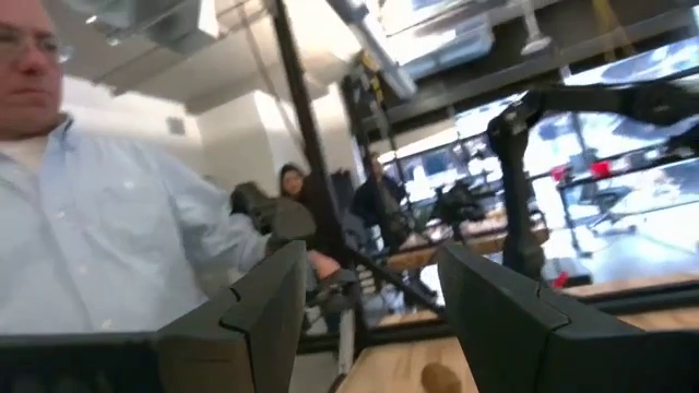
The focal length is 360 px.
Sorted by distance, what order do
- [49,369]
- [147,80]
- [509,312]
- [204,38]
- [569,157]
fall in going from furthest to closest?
1. [569,157]
2. [147,80]
3. [204,38]
4. [509,312]
5. [49,369]

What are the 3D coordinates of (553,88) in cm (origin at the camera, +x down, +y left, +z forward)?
(-18.0, -34.7, 59.8)

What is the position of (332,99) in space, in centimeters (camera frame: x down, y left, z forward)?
(-119.2, 19.2, 446.9)

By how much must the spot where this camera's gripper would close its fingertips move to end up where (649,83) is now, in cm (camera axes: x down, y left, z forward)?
(-16.8, -39.3, 36.3)

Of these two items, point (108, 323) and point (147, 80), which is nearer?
point (108, 323)

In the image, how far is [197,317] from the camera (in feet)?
0.204

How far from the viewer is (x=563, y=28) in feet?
13.399

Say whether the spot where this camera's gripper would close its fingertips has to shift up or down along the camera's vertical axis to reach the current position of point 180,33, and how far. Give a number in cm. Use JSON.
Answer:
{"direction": "up", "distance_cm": 125.5}

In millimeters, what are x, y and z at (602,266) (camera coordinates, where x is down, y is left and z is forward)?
(637, -2257, 3131)

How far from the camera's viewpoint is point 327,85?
15.146ft

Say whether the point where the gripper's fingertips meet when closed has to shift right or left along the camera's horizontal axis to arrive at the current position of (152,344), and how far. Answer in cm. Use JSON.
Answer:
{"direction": "left", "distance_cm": 2.9}

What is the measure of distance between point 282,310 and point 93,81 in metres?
4.606

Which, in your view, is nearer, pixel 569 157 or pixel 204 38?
pixel 204 38

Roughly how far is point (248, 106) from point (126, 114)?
1.358m

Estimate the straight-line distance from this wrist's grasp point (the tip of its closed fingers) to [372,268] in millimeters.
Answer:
718

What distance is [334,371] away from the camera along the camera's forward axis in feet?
2.421

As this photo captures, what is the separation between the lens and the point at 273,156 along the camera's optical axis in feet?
14.545

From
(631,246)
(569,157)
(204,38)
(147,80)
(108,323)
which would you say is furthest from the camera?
(569,157)

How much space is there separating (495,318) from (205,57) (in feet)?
13.665

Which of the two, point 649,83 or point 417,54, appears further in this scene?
point 417,54

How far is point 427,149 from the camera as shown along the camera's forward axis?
461.7 cm

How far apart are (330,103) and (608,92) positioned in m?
4.124

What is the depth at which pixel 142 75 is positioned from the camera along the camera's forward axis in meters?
3.742

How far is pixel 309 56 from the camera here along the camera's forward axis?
155.79 inches

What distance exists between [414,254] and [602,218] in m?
3.357

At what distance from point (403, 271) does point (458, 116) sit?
10.496ft

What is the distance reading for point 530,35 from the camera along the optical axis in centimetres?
411.6
